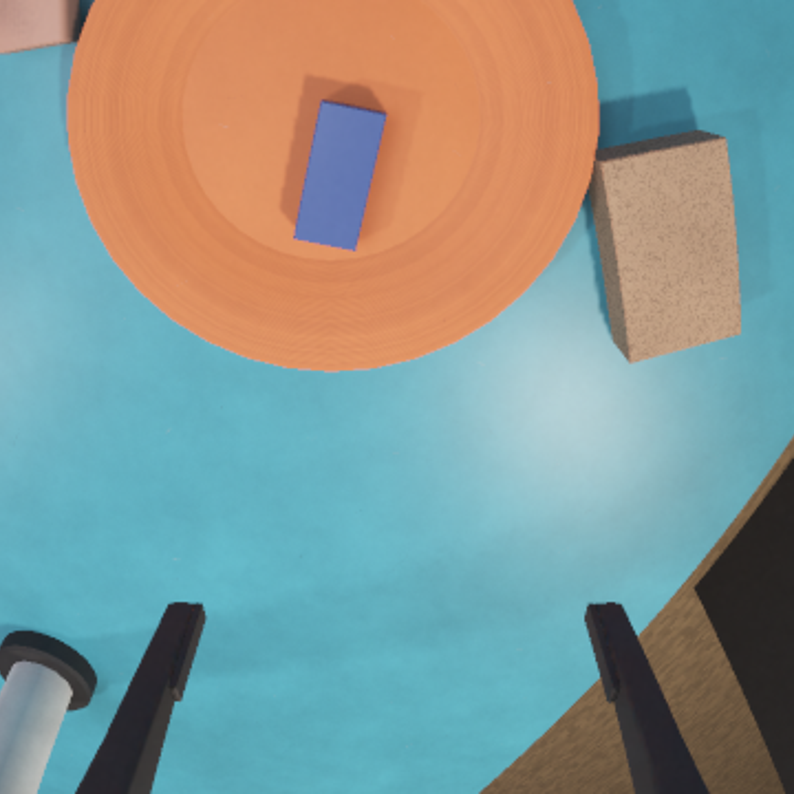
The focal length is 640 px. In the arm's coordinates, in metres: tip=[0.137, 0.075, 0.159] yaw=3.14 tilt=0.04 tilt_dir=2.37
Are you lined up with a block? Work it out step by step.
Block: at (338, 175)
Where the gripper would land: (383, 293)
Gap right in the image: about -0.018 m
Gap up in the image: about 0.059 m
Image right, in the arm's axes = (cos(yaw), sin(yaw)) = (cos(3.14), sin(3.14)) = (-1.000, 0.002)
Image up, in the arm's axes = (-sin(yaw), cos(yaw)) = (-0.002, -1.000)
Move = gap right * image right + gap up * image up = -0.018 * (-1.000, 0.002) + 0.059 * (-0.002, -1.000) = (0.018, -0.059) m
Target = tip + move = (0.137, 0.075) + (0.018, -0.059) = (0.155, 0.016) m
Length of the move = sqrt(0.018^2 + (-0.059)^2) = 0.062 m
Lined up (within 0.02 m)? 0.062 >= 0.02, so no
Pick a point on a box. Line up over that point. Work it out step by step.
Box: at (667, 243)
Where the gripper would land: (383, 293)
Gap right in the image: about 0.132 m
Gap up in the image: about 0.032 m
Image right, in the arm's axes = (cos(yaw), sin(yaw)) = (cos(3.14), sin(3.14)) = (-1.000, 0.002)
Image up, in the arm's axes = (-sin(yaw), cos(yaw)) = (-0.002, -1.000)
Move = gap right * image right + gap up * image up = 0.132 * (-1.000, 0.002) + 0.032 * (-0.002, -1.000) = (-0.132, -0.032) m
Target = tip + move = (0.137, 0.075) + (-0.132, -0.032) = (0.005, 0.043) m
Length of the move = sqrt((-0.132)^2 + (-0.032)^2) = 0.136 m
Lined up already (within 0.02 m)? 0.136 >= 0.02, so no
